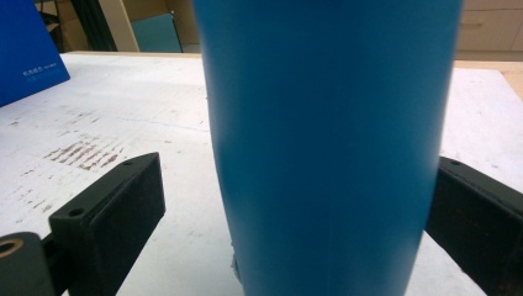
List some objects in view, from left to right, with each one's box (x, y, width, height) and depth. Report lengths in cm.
- blue box: [0, 0, 70, 107], 37.0 cm
- blue cup: [194, 0, 267, 296], 3.6 cm

